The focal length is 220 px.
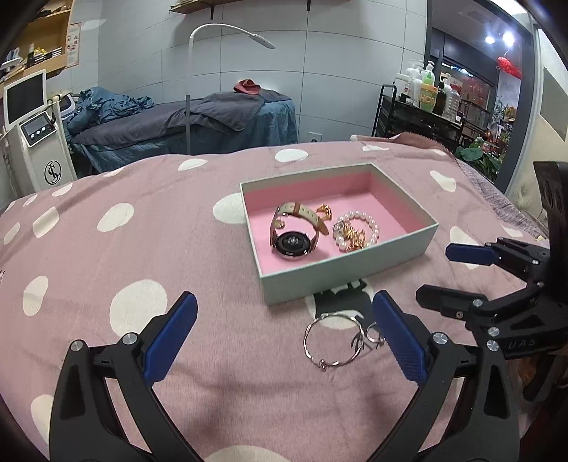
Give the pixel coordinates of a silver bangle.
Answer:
[332, 343]

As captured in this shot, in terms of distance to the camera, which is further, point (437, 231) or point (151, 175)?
point (151, 175)

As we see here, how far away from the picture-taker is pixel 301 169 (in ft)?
1.25

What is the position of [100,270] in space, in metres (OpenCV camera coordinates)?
(-0.223, 0.050, 0.193)

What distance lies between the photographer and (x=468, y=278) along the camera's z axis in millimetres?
189

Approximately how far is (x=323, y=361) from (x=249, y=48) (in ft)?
5.27

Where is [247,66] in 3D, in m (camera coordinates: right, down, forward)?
(-0.243, -1.086, 1.152)

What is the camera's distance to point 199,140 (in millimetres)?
777

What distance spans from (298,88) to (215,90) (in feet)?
2.02

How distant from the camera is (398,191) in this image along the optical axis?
255mm

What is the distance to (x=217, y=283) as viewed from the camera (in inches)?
8.11

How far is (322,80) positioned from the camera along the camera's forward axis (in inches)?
43.61

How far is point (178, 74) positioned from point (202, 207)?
168.8cm

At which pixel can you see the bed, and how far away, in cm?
(106,256), 21.1 cm

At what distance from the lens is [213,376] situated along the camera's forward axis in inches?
5.26

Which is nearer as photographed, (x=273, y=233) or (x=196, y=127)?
(x=273, y=233)

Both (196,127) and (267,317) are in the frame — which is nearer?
(267,317)

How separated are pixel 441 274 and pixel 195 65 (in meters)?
1.82

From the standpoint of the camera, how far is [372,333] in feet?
0.55
